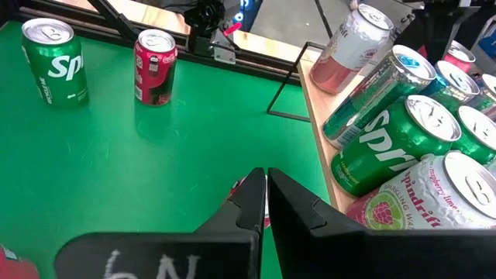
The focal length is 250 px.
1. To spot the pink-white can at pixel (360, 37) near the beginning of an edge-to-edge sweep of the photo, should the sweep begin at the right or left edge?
right
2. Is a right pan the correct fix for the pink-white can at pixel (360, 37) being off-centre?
yes
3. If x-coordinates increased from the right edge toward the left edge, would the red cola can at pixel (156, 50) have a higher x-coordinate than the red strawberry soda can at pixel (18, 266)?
no
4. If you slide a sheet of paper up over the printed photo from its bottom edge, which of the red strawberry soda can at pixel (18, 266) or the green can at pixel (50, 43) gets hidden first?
the red strawberry soda can
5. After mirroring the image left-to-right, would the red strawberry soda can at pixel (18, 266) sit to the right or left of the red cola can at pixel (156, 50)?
right
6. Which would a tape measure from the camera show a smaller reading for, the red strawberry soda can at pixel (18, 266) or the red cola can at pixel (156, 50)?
the red strawberry soda can
